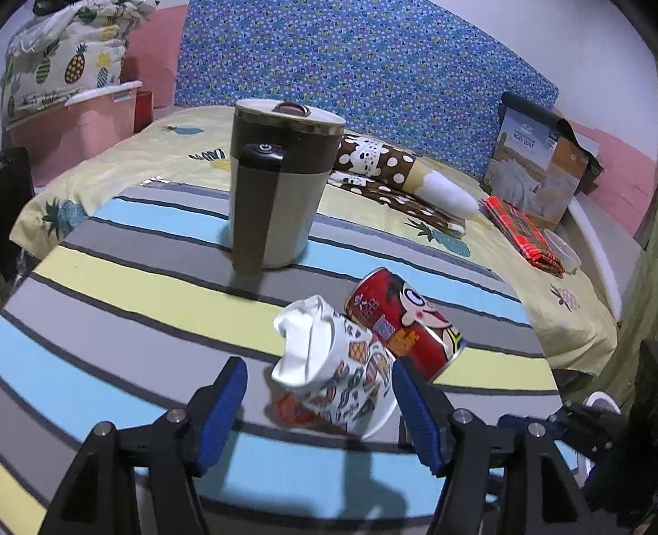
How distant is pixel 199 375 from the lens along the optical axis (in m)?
0.146

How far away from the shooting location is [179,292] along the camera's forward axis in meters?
0.189

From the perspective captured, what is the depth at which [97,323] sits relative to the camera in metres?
0.143

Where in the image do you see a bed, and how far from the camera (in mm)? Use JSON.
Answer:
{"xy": [180, 140], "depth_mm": 663}

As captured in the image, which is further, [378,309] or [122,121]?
[122,121]

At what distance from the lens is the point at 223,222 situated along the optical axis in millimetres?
274

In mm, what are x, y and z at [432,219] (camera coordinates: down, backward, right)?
(-117, -616, 247)

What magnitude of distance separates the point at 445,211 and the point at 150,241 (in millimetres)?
609

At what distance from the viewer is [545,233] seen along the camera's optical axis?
2.971 ft

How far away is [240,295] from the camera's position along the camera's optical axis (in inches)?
8.11

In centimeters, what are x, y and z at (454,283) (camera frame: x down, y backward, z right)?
(1.7, -30.7, 15.2)

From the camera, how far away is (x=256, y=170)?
0.141 meters

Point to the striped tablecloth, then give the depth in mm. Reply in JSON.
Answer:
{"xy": [100, 322], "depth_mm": 144}

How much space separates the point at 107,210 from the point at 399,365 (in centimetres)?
33.6

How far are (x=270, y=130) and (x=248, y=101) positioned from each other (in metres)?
0.047

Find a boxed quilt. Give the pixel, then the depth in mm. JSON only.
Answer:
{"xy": [535, 162], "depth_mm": 863}

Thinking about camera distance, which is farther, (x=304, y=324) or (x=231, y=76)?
(x=231, y=76)

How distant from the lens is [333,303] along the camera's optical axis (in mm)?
227

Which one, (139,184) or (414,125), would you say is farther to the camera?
(414,125)

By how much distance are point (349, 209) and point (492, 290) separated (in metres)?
0.321
